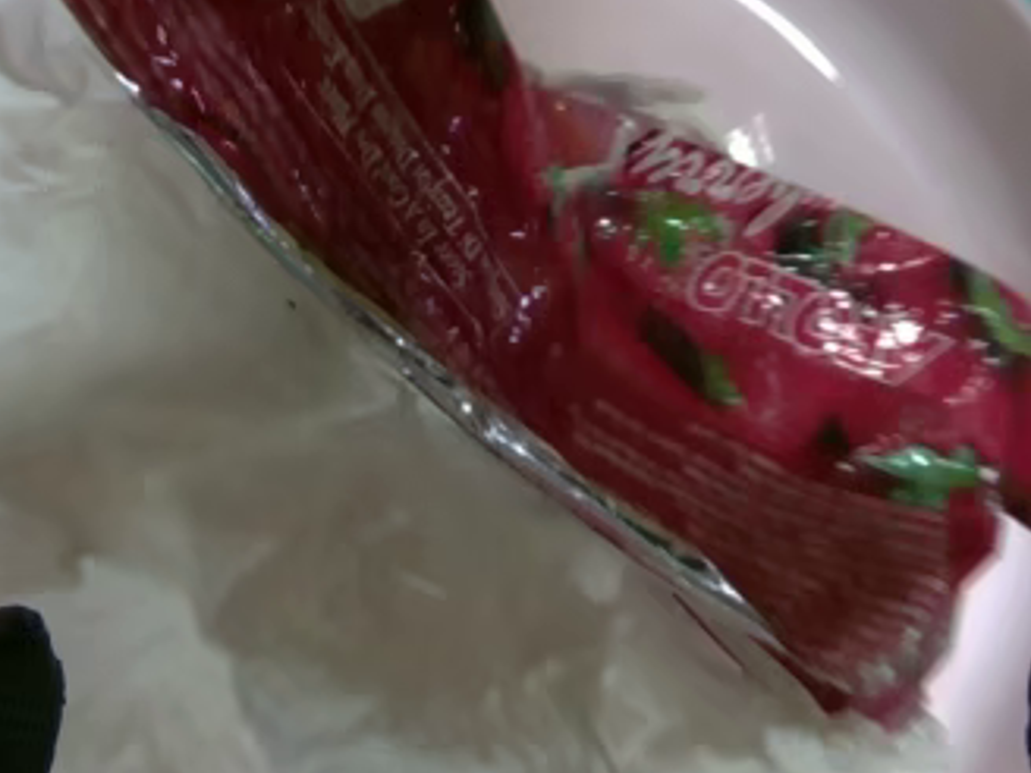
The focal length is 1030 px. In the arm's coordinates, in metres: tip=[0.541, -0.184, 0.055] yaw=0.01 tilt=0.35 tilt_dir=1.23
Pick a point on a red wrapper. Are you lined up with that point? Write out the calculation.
Red wrapper: at (803, 397)
Where the gripper would land: (520, 594)
Error right in the picture ≈ 0.034 m
Error up in the picture ≈ 0.020 m
Picture right, in the arm's axes = (cos(yaw), sin(yaw)) = (cos(0.01), sin(0.01)) = (1.000, 0.010)
Picture up, in the arm's axes = (-sin(yaw), cos(yaw)) = (-0.010, 1.000)
Move = error right × picture right + error up × picture up = 0.034 × (1.000, 0.010) + 0.020 × (-0.010, 1.000) = (0.034, 0.020) m
Goal = tip + move = (0.541, -0.184) + (0.034, 0.020) = (0.575, -0.164) m
Distance to move = √(0.034² + 0.020²) = 0.039 m
Lined up (within 0.02 m)? 0.039 ≥ 0.02, so no
